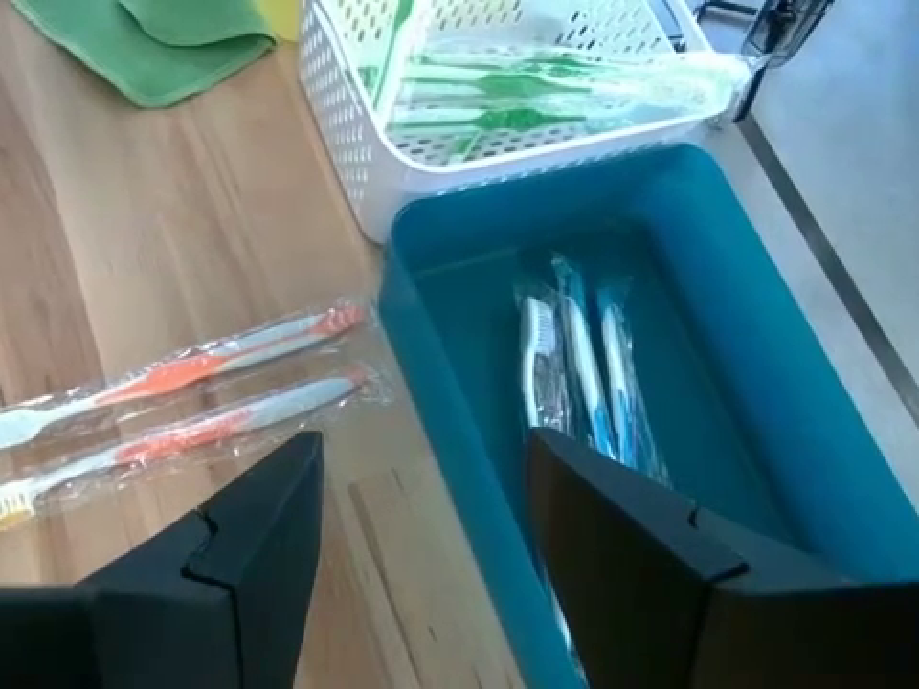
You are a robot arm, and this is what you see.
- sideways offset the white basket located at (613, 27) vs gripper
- Close to 13 centimeters right.
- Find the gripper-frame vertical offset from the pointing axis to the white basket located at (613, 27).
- The gripper should go 10 centimeters up.
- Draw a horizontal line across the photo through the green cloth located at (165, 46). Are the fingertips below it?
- Yes.
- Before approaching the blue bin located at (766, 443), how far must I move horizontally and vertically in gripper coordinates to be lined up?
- You'd move 20 centimeters right and 11 centimeters down.
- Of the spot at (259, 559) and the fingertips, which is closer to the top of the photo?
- The fingertips are closer to the top edge than the spot at (259, 559).
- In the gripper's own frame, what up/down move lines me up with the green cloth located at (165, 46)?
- It's 9 centimeters up.
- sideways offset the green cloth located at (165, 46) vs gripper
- Close to 13 centimeters left.
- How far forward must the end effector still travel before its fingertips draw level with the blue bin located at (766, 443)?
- 19 centimeters along the approach axis.
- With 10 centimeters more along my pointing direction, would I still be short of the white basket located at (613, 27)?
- yes
